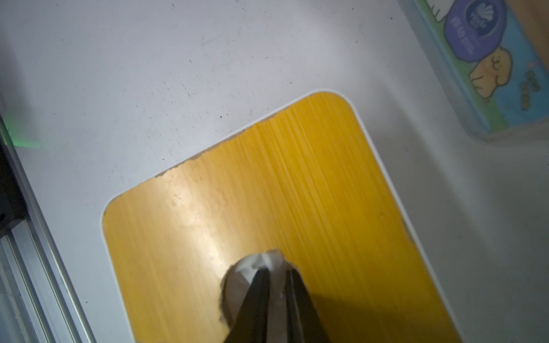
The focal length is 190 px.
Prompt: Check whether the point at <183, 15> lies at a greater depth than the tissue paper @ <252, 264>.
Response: Yes.

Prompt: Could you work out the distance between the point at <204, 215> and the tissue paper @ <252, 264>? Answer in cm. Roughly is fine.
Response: I'd say 3 cm.

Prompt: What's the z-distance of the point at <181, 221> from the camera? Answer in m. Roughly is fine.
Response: It's 0.09 m away.

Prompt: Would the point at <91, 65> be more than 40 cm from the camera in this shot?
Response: No.

